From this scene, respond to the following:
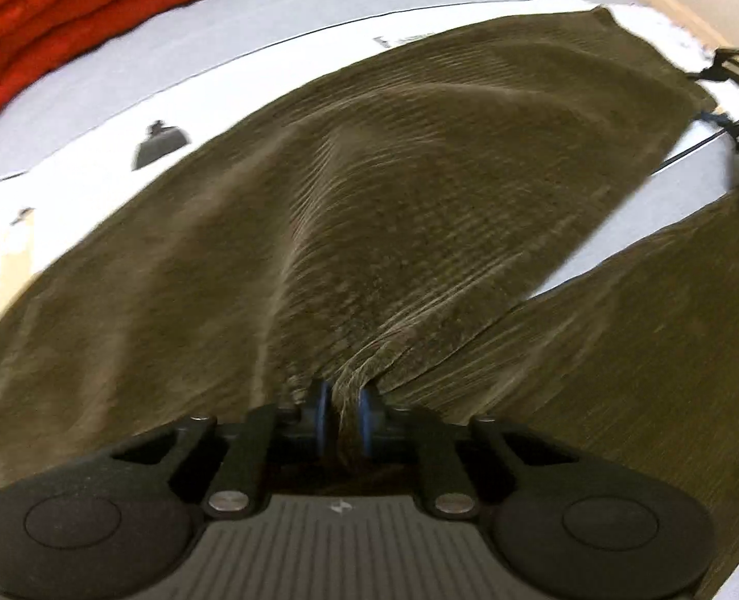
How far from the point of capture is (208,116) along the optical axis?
0.28 meters

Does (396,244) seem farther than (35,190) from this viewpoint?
No

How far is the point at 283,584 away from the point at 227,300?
0.15 meters

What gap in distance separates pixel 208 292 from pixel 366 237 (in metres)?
0.08

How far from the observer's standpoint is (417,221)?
174 millimetres

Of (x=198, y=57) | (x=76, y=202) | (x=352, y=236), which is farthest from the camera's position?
(x=198, y=57)

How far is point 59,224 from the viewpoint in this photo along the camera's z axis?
0.24 metres

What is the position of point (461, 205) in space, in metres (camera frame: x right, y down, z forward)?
(0.045, -0.045, 0.179)

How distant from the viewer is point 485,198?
181 mm

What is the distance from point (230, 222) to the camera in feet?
0.62

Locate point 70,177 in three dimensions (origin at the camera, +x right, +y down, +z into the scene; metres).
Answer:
(-0.277, -0.116, 0.264)

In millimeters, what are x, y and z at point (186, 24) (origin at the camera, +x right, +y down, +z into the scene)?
(-245, -382, 382)

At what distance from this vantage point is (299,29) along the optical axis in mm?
338

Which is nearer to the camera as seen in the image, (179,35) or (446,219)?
(446,219)

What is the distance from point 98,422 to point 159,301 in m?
0.07

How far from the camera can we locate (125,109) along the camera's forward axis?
302 millimetres

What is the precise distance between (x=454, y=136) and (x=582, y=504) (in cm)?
18.8

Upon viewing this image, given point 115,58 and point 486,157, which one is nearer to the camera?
point 486,157

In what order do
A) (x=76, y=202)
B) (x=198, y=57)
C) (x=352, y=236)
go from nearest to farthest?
(x=352, y=236), (x=76, y=202), (x=198, y=57)

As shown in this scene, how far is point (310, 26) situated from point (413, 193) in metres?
0.31

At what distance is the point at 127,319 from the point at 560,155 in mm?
262

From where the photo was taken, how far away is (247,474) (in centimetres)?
6.9

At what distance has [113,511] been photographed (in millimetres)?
48
